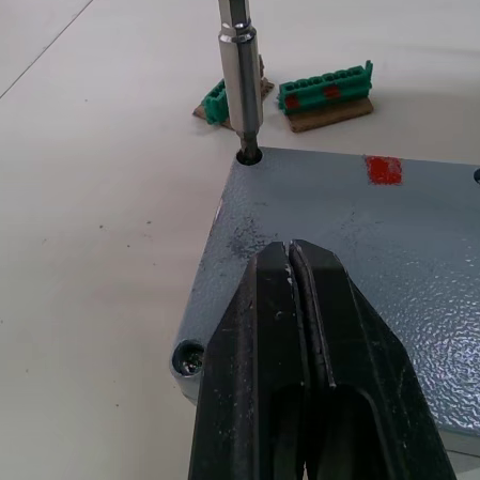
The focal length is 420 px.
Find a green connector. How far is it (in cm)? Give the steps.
Position in the image: (300, 95)
Edge pixels: (279, 102), (370, 78)
Apparent span = √((370 − 279)² + (102 − 78)²) = 94 px
Actual span ≈ 4.7 cm
Depth = focal length × actual span / apparent span = 420 × 4.7 / 94 = 21.0 cm
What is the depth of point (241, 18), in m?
0.09
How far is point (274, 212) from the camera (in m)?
0.11
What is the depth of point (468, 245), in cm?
10.2
